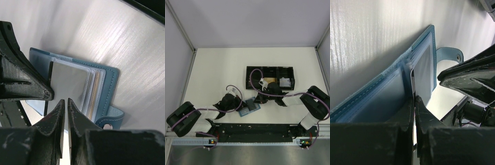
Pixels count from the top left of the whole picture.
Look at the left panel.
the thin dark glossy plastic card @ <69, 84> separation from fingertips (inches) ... 1.2
